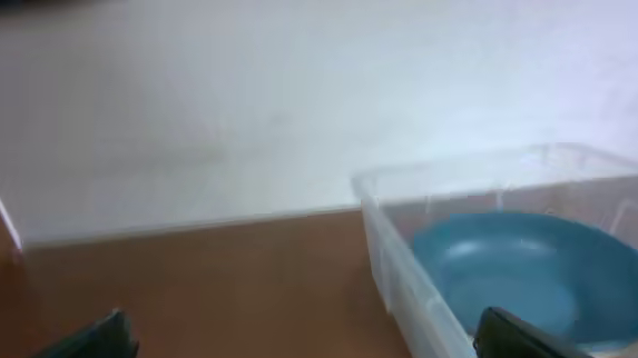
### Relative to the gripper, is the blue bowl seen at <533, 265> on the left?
nope

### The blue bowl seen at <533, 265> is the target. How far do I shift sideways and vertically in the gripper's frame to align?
0.245 m to the right, 0.162 m down.

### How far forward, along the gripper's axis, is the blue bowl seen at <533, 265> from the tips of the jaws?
Approx. 0.249 m.

